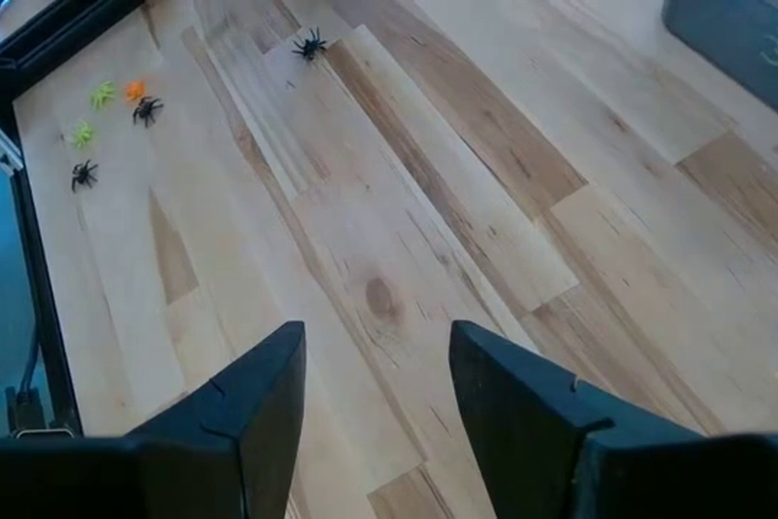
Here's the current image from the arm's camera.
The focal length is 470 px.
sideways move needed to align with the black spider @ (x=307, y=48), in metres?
0.041 left
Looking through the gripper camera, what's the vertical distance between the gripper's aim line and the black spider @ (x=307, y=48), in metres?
0.086 up
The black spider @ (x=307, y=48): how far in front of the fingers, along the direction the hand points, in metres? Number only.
0.360
